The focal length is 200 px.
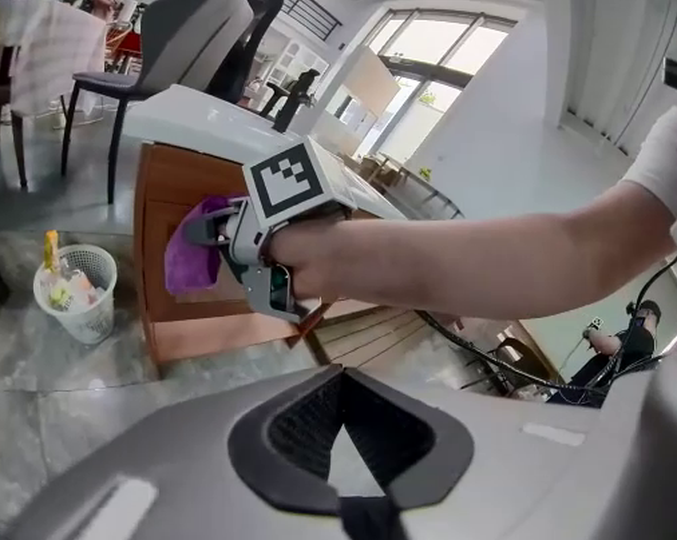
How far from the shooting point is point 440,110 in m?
2.73

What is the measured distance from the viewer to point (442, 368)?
1.62 metres

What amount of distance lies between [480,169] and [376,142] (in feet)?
6.80

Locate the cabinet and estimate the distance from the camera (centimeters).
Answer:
(167,197), 20.8 centimeters

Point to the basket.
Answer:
[76, 290]

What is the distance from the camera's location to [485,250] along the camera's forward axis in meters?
0.13

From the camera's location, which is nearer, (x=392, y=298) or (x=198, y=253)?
(x=392, y=298)

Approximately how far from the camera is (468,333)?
1.86 meters

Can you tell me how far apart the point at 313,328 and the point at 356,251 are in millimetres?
922

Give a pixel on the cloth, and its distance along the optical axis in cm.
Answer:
(194,245), 21.6 cm

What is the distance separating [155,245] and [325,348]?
87.4cm

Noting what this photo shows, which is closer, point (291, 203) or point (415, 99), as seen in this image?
point (291, 203)

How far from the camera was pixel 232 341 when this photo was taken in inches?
27.03

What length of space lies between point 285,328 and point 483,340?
2347mm

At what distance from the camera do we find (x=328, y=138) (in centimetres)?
304.1

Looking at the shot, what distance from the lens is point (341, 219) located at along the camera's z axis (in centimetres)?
18.1

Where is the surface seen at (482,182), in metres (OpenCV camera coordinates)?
(1.838, -1.127, 2.140)

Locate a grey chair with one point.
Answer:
(194, 31)

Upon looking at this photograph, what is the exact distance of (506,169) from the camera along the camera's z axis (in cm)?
192.5

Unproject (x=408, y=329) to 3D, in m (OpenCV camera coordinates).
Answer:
(0.572, 0.487, 1.559)

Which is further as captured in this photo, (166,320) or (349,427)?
(166,320)
